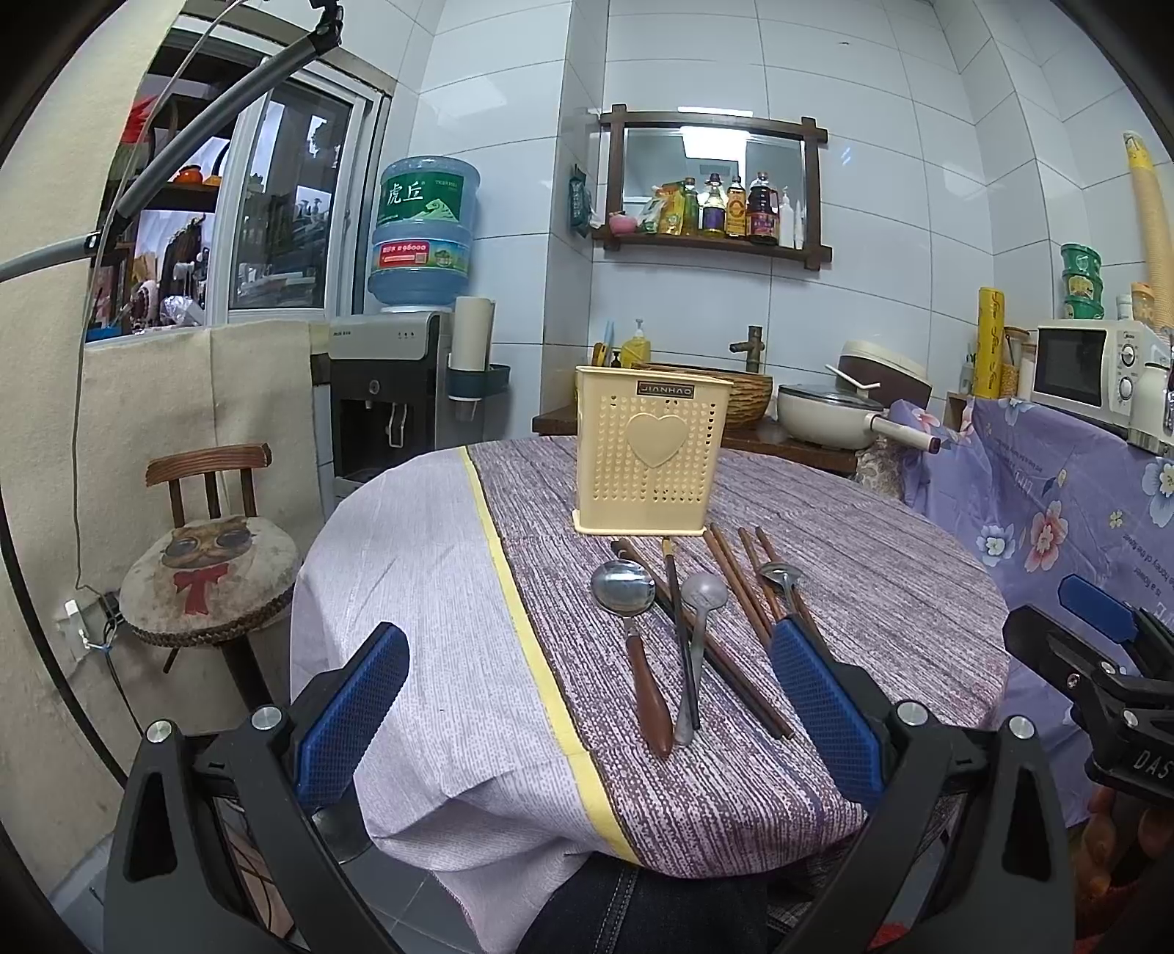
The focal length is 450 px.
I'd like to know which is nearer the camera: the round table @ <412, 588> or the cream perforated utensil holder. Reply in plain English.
From the camera's viewpoint, the closer of the round table and the cream perforated utensil holder is the round table.

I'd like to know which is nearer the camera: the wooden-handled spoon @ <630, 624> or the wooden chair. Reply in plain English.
From the camera's viewpoint, the closer of the wooden-handled spoon @ <630, 624> and the wooden chair is the wooden-handled spoon.

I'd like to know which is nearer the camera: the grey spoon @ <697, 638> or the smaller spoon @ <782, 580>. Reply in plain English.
From the camera's viewpoint, the closer of the grey spoon @ <697, 638> and the smaller spoon @ <782, 580> is the grey spoon.

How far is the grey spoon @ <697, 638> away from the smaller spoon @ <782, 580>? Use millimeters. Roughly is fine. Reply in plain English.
A straight line from the grey spoon @ <697, 638> to the smaller spoon @ <782, 580> would be 108 mm long.

